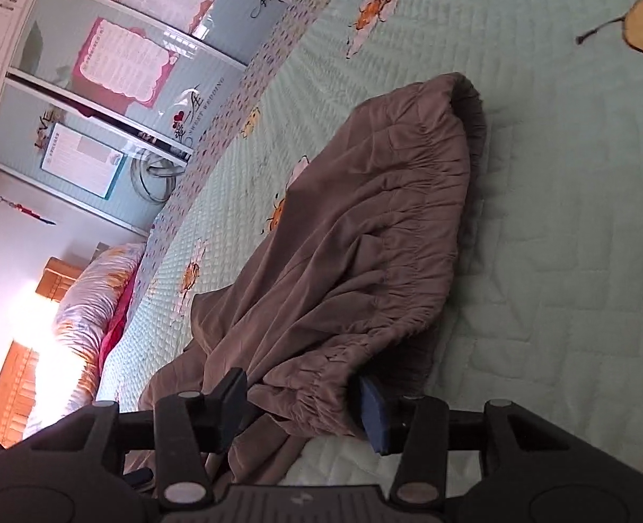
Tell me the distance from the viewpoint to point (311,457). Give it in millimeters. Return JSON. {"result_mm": 214}
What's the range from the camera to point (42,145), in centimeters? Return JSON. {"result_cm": 215.7}
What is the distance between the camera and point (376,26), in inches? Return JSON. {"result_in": 16.8}
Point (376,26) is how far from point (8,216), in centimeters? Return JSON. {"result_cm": 259.2}
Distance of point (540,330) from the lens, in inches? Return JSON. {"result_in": 5.4}
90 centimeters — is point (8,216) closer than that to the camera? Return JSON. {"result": false}
